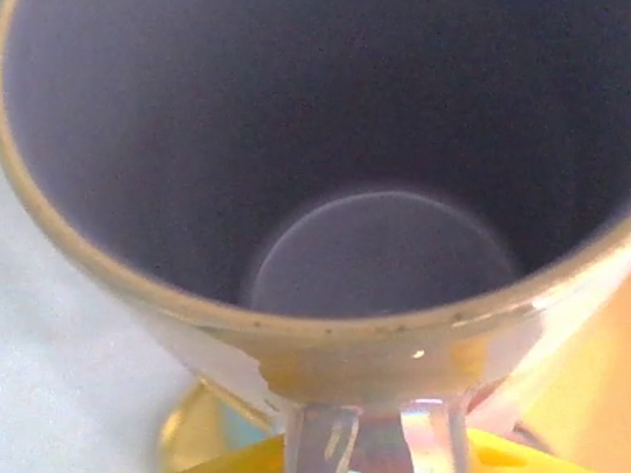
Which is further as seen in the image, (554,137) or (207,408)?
(207,408)

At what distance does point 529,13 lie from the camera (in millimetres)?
104

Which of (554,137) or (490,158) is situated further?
(490,158)

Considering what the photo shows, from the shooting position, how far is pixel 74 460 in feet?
1.07

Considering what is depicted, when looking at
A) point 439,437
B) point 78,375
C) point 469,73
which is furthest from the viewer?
point 78,375

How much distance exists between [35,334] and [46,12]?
29.3 cm

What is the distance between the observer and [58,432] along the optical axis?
33.0cm

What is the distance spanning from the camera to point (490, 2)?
10.8 cm

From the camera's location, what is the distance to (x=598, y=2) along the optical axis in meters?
0.09

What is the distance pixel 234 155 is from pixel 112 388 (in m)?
0.25

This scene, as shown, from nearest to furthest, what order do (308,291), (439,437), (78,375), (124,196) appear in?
(439,437)
(124,196)
(308,291)
(78,375)

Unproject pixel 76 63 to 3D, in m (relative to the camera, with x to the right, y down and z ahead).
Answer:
(-0.032, -0.023, 0.089)

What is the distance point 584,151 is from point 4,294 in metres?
0.32

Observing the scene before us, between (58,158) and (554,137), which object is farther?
(554,137)

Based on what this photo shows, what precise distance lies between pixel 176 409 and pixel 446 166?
249mm

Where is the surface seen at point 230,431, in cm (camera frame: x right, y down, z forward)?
(-4.3, 9.9, 33.7)

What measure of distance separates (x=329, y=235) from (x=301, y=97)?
35 mm

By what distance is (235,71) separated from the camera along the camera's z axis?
121 millimetres

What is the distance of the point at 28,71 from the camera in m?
0.08

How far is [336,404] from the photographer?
0.07 metres

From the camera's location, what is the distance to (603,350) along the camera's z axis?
1.438 ft

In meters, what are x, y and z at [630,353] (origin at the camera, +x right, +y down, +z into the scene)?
(0.224, 0.084, 0.443)

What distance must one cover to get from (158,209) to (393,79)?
54mm
